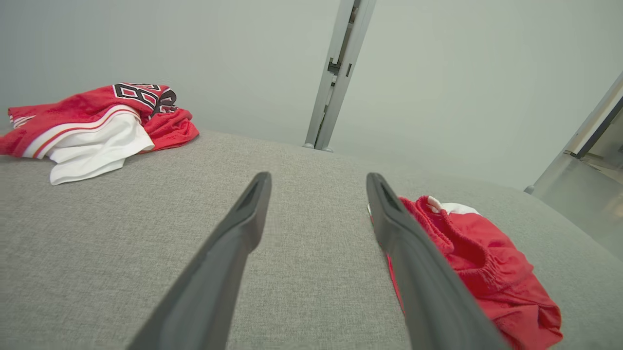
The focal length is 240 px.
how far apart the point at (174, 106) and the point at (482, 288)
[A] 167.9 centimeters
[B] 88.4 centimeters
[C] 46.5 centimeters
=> [C] 46.5 centimeters
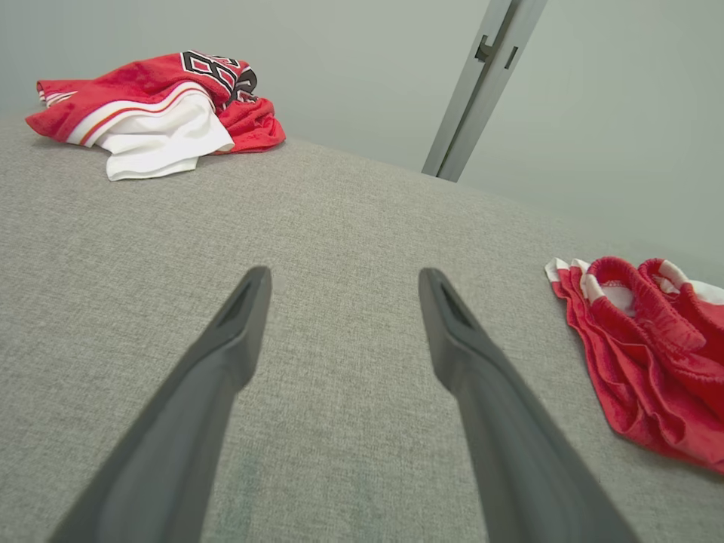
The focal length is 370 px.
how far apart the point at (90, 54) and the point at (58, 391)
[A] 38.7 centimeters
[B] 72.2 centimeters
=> [B] 72.2 centimeters
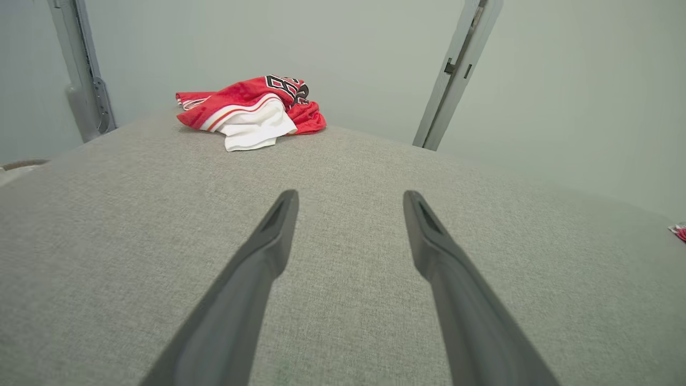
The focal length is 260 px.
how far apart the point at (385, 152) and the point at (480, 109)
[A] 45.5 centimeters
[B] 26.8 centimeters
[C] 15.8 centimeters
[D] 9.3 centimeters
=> [A] 45.5 centimeters
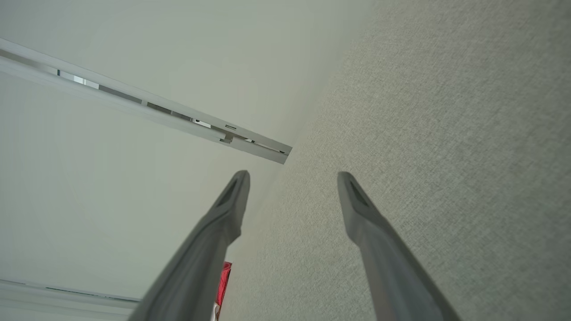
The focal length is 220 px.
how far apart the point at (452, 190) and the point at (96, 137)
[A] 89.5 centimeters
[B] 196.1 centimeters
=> [A] 89.5 centimeters
